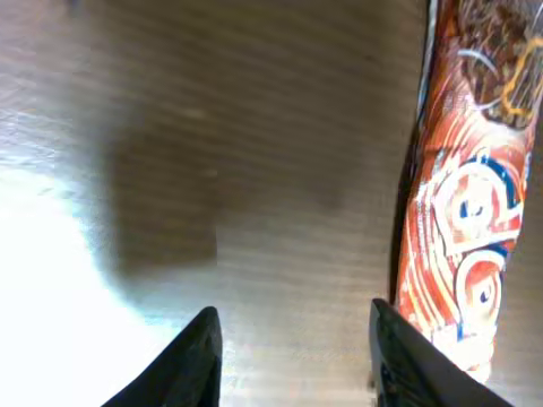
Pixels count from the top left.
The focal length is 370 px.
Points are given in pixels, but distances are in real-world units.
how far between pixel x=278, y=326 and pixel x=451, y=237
68 mm
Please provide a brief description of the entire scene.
A dark brown surface, which appears to have a wood-like grain, is viewed from close range, with a bright white glare at the lower left. A long, shiny wrapped item in red and orange, with white and blue circular designs and a brown upper section, lies along the right side. Two black gripper fingers extend into view from the bottom edge.
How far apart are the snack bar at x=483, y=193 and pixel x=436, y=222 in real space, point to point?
18 mm
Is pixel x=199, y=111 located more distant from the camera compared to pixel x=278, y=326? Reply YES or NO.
NO
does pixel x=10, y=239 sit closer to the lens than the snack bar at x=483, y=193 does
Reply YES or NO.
YES
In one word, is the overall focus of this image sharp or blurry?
Blurry
